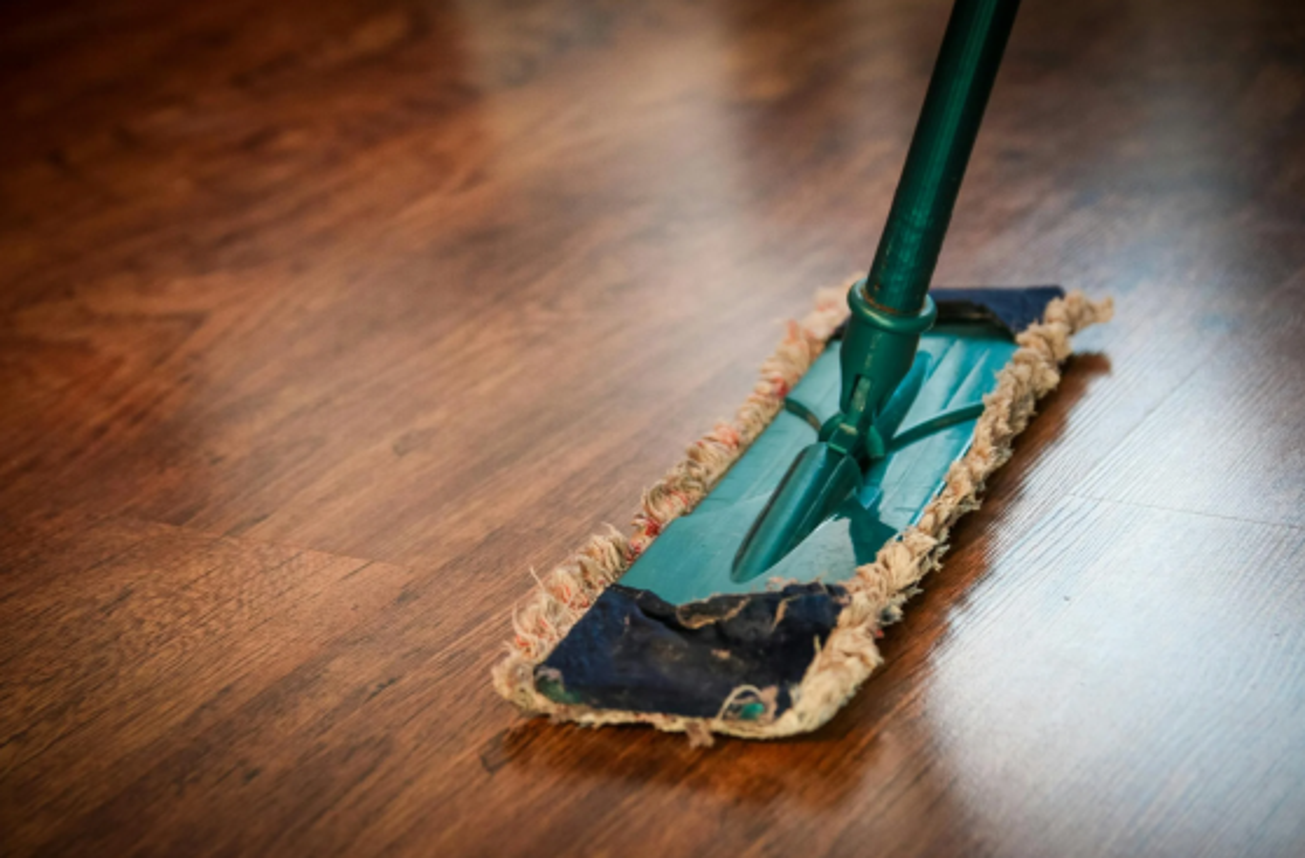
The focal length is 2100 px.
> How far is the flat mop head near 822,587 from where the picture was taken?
96.5 cm.
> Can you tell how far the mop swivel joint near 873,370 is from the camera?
104.9 cm.
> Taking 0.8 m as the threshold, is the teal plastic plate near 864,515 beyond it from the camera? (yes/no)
Yes.
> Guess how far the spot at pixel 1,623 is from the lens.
106.9 cm.
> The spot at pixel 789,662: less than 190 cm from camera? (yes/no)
Yes.
